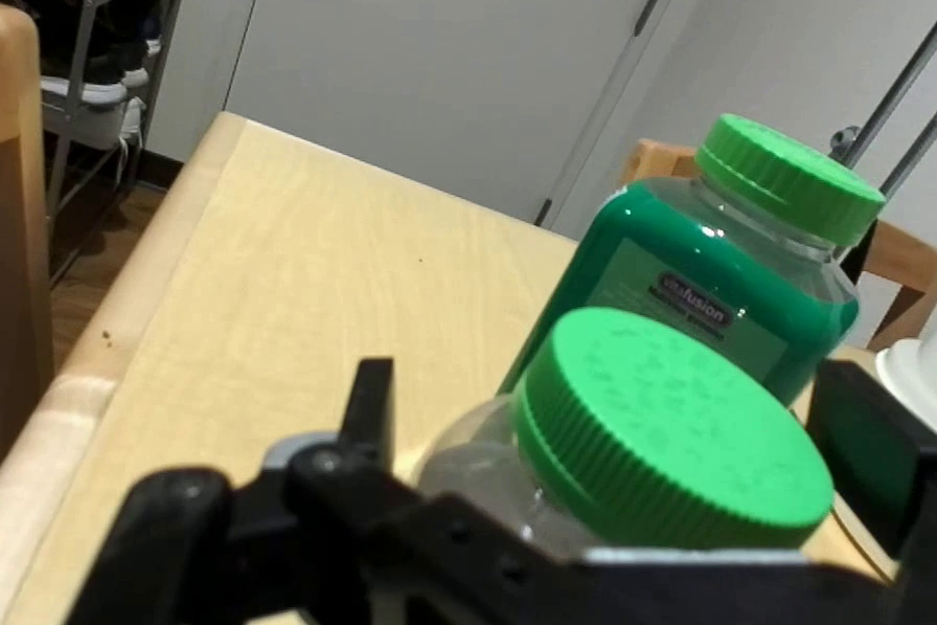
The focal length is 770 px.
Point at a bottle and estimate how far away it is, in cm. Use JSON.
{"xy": [705, 250], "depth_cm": 24.1}
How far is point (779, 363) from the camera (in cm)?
23.4
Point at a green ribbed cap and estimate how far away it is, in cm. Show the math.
Pixel: (663, 446)
Opposite edges: (532, 360), (802, 540)
Size in pixels = √((802 − 532)² + (540 − 360)²) = 324 px
Physical size ≈ 5.6 cm
Depth = focal length × physical size / size in pixels = 770 × 5.6 / 324 = 13.3 cm
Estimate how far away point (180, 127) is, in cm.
218.9
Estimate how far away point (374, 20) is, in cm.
209.2
